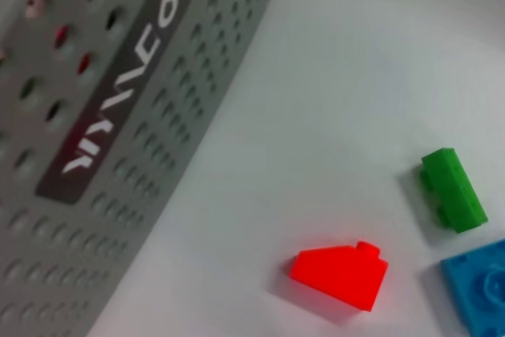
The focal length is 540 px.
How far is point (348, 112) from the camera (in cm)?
22.6
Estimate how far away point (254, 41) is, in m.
0.233
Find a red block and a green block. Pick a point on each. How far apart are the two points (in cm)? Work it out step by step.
Red block: at (348, 272), depth ≈ 19.7 cm
Green block: at (444, 177), depth ≈ 20.4 cm
Offset in the image plane ≈ 5.0 cm
Depth offset = 20.4 - 19.7 = 0.7 cm
Straight-line distance = √(offset in the image plane² + depth offset²) = √(5.0² + 0.7²) = 5.0 cm
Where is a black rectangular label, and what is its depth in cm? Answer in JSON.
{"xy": [88, 141], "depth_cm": 11.5}
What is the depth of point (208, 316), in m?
0.207
